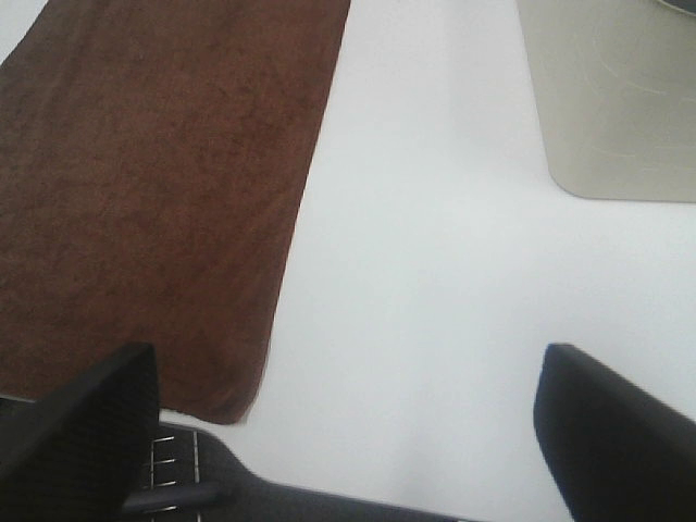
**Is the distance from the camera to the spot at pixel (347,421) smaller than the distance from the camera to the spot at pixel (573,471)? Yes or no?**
no

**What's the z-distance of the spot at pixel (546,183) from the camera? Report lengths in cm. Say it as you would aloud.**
forty-six centimetres

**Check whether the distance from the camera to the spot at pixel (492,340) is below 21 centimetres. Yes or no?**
no

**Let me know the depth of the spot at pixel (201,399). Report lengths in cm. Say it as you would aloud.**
thirty-seven centimetres

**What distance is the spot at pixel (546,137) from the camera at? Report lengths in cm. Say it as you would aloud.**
forty-eight centimetres

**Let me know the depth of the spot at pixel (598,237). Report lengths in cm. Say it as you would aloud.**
forty-three centimetres

